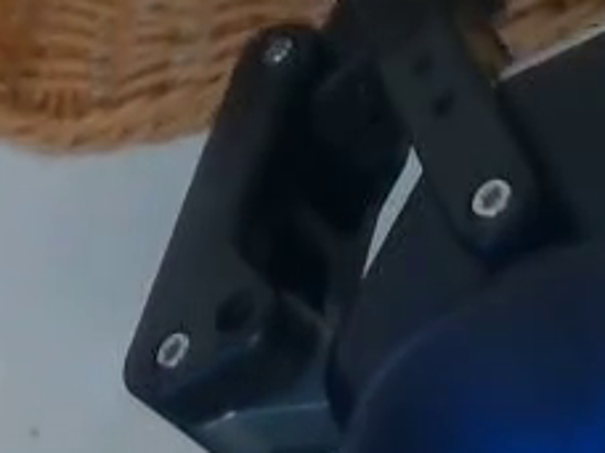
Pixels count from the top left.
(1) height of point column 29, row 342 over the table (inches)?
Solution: 0.0 in
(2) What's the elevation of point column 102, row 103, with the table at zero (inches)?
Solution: 2.4 in
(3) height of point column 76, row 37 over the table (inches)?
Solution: 1.7 in
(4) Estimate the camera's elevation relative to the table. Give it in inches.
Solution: 13.0 in
